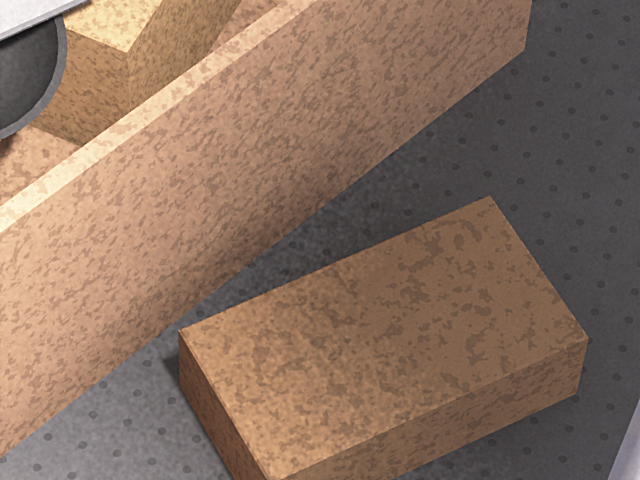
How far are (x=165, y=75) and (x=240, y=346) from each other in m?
0.120

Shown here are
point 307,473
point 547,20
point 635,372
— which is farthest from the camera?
point 547,20

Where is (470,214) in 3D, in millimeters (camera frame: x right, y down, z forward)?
(50, -8, 839)

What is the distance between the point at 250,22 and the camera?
3.035ft

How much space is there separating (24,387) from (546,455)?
0.567 ft

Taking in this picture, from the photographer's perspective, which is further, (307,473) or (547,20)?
(547,20)

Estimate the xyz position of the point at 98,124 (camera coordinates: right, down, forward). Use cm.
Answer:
(-7.7, -4.0, 87.4)

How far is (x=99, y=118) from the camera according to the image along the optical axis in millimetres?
870

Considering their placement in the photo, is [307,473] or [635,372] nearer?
[307,473]

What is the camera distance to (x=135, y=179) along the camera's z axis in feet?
2.523

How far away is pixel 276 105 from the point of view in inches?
31.77

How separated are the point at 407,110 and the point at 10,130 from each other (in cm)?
15.2

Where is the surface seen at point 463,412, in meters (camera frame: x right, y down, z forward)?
(0.046, 0.056, 0.811)

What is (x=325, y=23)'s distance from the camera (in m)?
0.795

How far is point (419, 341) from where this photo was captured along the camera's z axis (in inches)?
31.91

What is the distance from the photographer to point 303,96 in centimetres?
81.7

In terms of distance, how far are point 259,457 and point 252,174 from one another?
9.8cm

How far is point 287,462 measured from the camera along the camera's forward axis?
0.784 metres

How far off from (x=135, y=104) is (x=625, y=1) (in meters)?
0.199

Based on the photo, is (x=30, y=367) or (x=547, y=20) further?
(x=547, y=20)

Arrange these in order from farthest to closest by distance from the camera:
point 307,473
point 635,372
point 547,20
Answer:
point 547,20, point 635,372, point 307,473

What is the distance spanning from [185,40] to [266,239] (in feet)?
0.255

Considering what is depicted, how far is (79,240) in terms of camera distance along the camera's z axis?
30.23 inches
